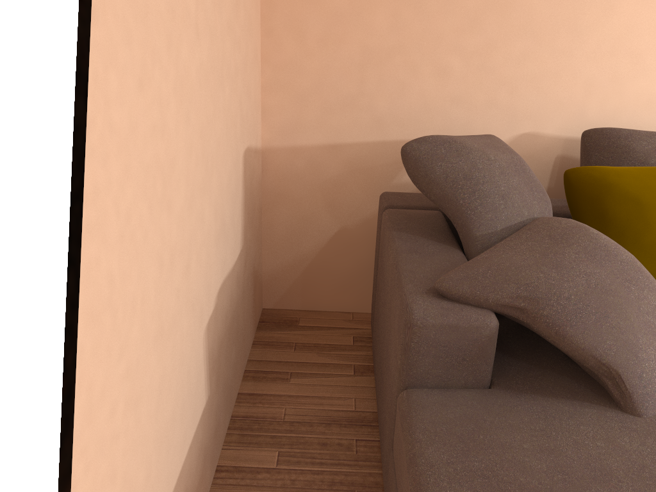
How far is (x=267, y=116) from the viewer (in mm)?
2764

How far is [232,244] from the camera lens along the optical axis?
2148 mm

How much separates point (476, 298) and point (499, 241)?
45 centimetres

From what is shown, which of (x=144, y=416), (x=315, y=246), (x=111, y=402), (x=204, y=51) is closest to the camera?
(x=111, y=402)

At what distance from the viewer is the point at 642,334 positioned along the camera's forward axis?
1515 mm

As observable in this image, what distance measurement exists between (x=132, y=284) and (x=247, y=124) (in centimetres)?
140

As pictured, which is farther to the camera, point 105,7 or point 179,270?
point 179,270

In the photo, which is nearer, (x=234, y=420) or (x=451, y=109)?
(x=234, y=420)

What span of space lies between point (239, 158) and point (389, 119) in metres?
0.89

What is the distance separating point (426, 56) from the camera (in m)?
2.64

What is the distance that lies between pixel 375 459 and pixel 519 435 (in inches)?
32.9

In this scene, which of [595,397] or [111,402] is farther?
[595,397]

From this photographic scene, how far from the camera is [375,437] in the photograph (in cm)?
219

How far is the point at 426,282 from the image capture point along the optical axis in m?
1.72

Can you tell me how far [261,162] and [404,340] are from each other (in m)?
1.54

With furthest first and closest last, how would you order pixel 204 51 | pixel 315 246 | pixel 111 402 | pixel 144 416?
pixel 315 246 > pixel 204 51 > pixel 144 416 > pixel 111 402

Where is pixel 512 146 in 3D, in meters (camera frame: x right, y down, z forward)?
(0.91, -0.49, 2.78)

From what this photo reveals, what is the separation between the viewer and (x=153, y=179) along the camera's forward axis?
46.9 inches

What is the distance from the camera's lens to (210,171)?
1.72 metres

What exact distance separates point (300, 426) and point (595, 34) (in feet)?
7.10

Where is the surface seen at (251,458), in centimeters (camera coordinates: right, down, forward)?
(-28, 77, 206)

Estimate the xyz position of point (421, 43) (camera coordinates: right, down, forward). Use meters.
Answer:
(0.43, -0.94, 2.62)

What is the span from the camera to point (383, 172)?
9.34 ft
